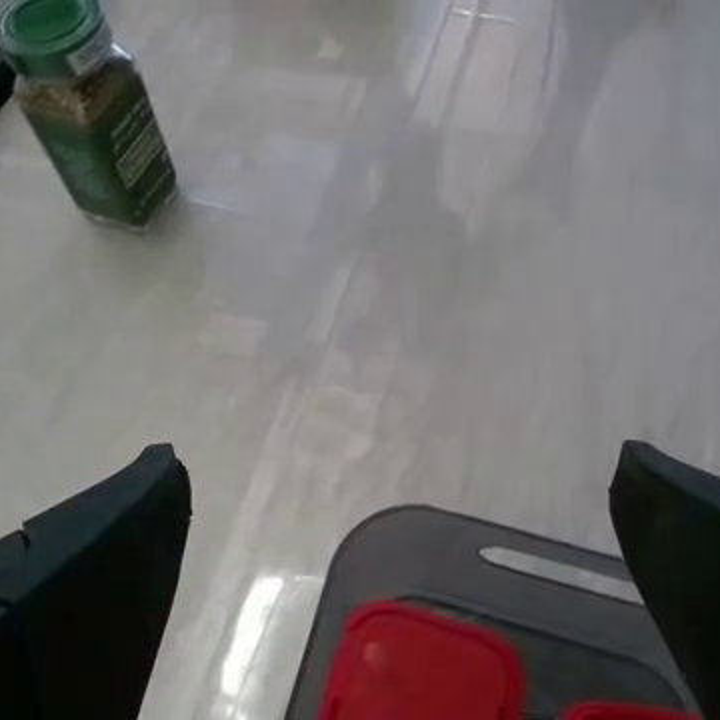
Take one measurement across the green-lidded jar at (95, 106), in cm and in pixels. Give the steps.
Actual size: about 5.6 cm
Edge pixels: (39, 139), (141, 80)
Apparent size = sqrt((141 - 39)^2 + (139 - 80)^2) = 118 px
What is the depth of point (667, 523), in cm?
8.9
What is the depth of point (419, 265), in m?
0.332
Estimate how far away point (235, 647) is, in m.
0.253
